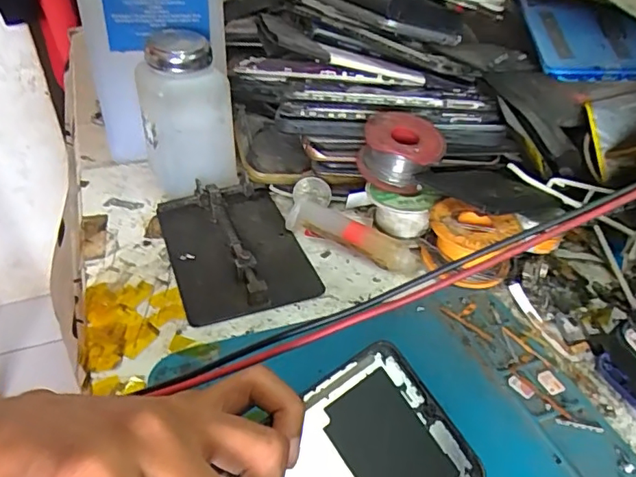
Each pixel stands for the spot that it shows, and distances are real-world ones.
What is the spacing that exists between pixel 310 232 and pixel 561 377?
0.560ft

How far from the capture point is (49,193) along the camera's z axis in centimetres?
145.7

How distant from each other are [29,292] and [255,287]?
1586mm

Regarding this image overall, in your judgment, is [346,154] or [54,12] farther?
[54,12]

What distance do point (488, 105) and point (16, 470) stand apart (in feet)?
1.104

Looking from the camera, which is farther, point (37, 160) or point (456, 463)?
point (37, 160)

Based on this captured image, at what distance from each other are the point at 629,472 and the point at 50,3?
1.376m

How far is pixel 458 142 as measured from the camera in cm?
37.2

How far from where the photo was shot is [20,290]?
1.576m

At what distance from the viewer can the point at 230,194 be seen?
1.255 feet

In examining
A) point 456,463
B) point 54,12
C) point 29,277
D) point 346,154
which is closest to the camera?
point 456,463

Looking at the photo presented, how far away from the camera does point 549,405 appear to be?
247mm

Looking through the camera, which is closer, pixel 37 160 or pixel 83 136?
pixel 83 136

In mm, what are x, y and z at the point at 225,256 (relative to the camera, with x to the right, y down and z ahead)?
(-58, 12, 326)

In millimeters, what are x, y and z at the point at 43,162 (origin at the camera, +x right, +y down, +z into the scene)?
(-732, -202, 1405)

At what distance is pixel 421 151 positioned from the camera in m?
0.332

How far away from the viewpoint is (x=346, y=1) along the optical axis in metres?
0.450

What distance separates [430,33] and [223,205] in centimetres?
19.6

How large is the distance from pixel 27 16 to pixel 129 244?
112.0 cm

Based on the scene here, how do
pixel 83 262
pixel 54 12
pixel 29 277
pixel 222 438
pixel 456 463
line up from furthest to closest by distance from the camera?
1. pixel 29 277
2. pixel 54 12
3. pixel 83 262
4. pixel 456 463
5. pixel 222 438

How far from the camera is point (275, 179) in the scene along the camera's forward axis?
37.9 cm

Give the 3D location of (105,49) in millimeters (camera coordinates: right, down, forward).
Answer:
(-147, -130, 368)

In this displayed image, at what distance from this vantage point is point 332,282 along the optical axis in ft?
1.044
